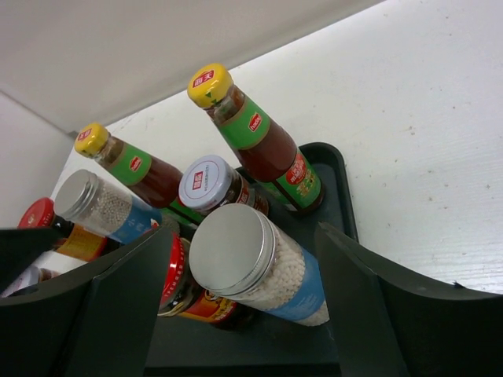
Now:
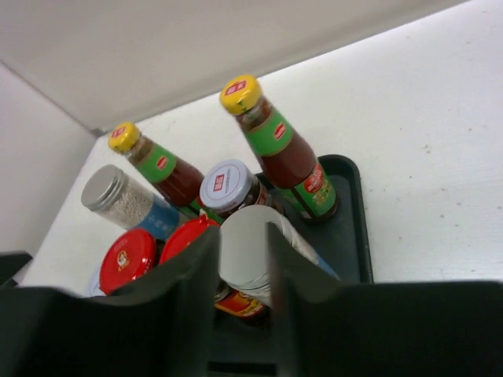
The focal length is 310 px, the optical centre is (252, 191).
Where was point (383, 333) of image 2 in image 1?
on the gripper
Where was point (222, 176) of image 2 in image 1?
[201, 173]
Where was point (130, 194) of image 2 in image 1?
[106, 199]
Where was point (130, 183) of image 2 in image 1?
[105, 187]
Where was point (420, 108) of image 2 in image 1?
[402, 88]
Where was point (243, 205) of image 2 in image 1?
[224, 202]
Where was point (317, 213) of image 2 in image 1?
[303, 204]
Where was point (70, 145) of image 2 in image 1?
[47, 150]
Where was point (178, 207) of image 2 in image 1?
[158, 209]
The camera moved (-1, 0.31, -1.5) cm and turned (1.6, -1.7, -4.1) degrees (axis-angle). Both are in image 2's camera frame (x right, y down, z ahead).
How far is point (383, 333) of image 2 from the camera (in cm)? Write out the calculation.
In image 1: it moves with the camera, so can't triangulate
Depth: about 3.0 cm
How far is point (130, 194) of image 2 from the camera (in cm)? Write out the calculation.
In image 1: (106, 199)
Lens distortion: small
With the camera's turn undone = (106, 199) rotated by (-1.6, 1.7, 4.1) degrees = (116, 197)
Shift in x = 116 - 130 = -14 px
Pixels from centre = 116 - 252 = -136 px
Depth = (focal length * move right - pixels from centre * move ahead) / shift = (310 * (-1) - (-136) * (-1.5)) / (-14) = (-310 - 204) / (-14) = -514 / (-14) = 36.7 cm
